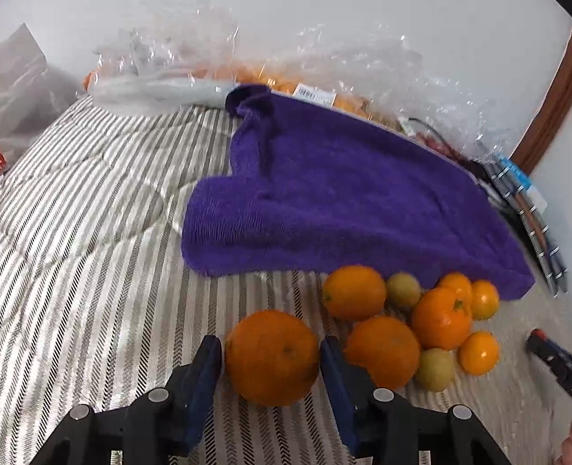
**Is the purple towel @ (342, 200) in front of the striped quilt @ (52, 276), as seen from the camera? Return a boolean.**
False

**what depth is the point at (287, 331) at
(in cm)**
10.7

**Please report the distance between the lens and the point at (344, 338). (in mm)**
142

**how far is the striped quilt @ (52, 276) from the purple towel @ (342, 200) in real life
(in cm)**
21.4

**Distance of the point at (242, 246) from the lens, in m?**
0.143

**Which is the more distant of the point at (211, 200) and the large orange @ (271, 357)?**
point at (211, 200)

